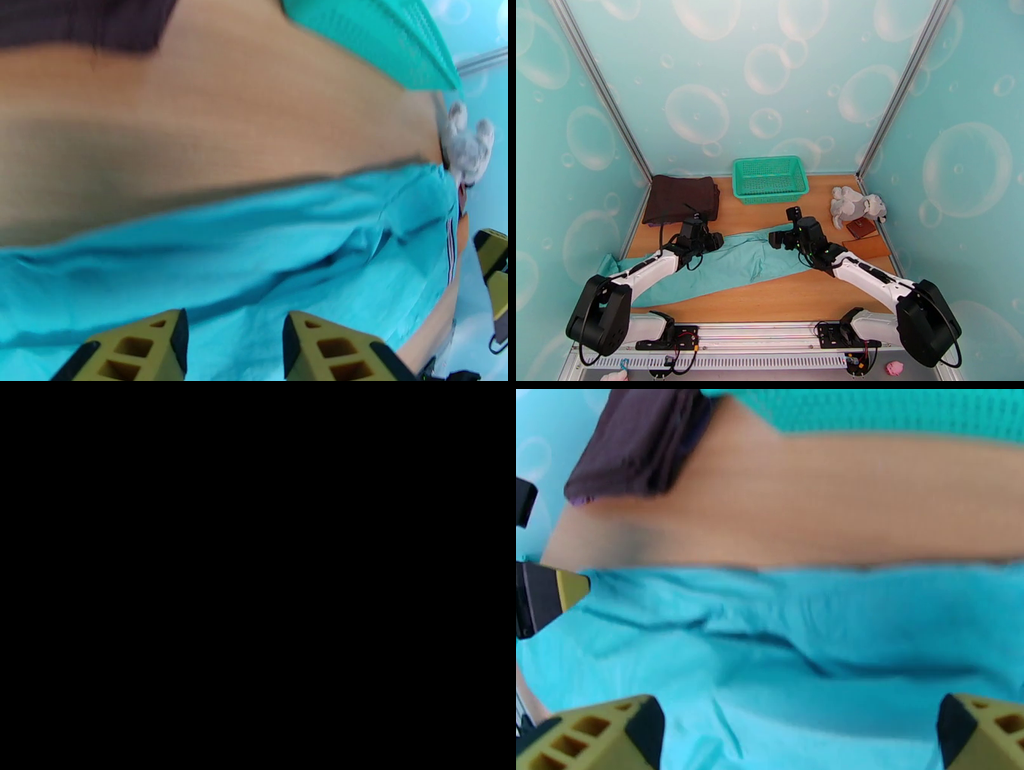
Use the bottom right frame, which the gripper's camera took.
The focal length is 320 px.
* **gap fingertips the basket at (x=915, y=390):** 22.7cm.
